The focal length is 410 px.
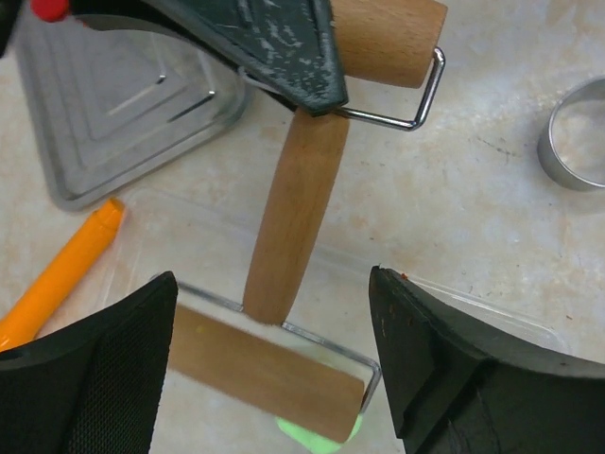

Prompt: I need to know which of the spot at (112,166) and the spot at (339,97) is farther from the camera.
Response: spot at (112,166)

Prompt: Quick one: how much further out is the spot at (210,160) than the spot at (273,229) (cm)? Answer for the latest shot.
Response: 23.2

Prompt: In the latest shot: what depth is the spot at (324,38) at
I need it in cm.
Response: 11.8

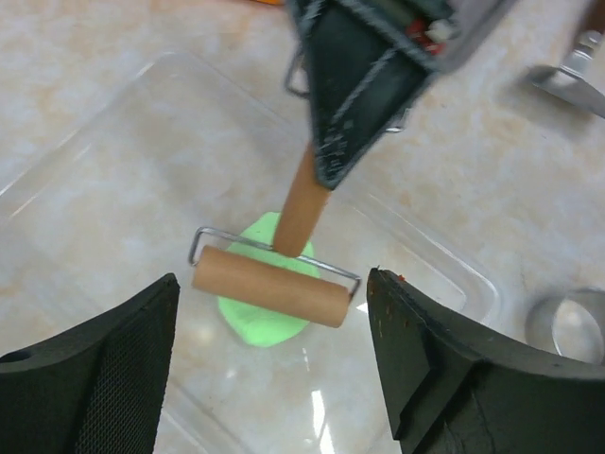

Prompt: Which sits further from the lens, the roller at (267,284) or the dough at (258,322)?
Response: dough

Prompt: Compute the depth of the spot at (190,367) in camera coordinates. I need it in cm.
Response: 31.2

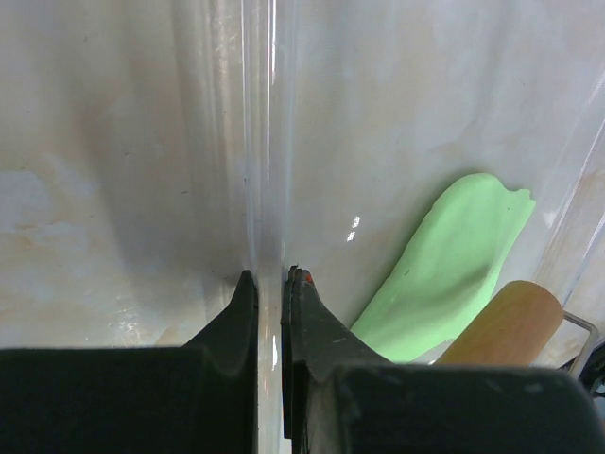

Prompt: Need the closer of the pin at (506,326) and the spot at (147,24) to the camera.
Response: spot at (147,24)

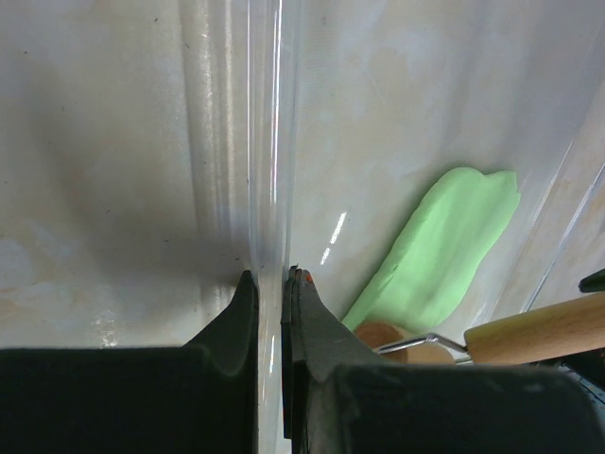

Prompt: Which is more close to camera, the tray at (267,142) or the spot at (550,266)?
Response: tray at (267,142)

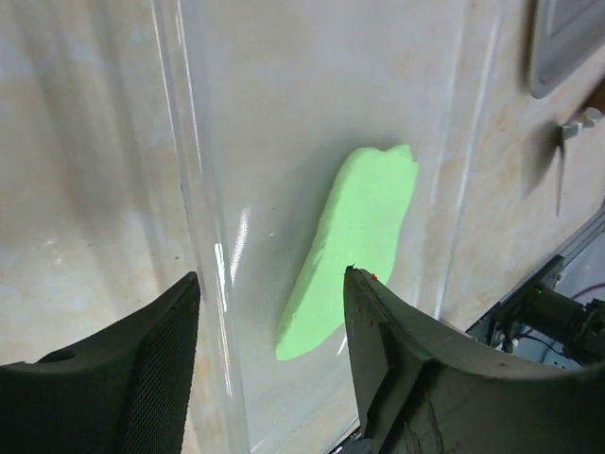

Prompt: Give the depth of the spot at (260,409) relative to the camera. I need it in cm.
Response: 28.8

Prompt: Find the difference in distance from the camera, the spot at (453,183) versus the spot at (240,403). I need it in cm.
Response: 7.1

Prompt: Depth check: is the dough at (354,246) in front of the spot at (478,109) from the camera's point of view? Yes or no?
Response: yes

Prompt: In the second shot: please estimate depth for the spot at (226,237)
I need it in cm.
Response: 34.0

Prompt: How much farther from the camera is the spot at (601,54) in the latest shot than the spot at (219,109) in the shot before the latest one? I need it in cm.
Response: 33.4

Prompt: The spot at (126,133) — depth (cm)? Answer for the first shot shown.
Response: 41.7

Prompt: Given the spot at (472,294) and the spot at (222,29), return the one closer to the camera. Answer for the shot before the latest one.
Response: spot at (222,29)

